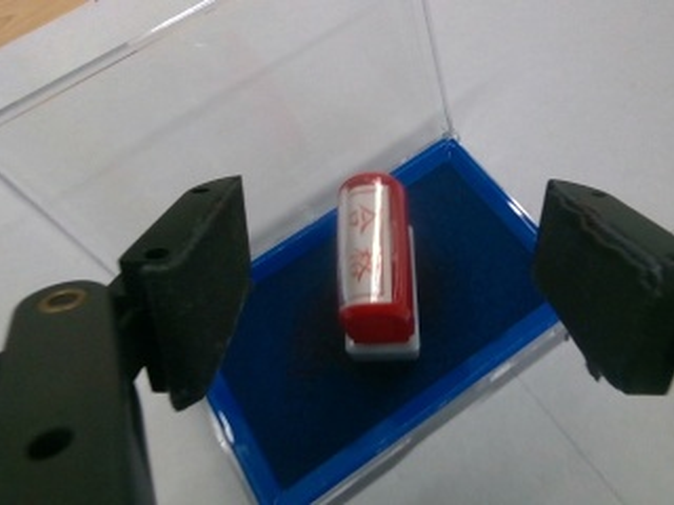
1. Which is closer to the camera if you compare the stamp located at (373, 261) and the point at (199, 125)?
The stamp located at (373, 261)
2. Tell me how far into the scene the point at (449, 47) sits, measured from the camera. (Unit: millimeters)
223 mm
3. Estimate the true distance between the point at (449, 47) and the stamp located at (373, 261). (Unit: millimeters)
158 mm
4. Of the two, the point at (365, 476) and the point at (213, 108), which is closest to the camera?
The point at (365, 476)
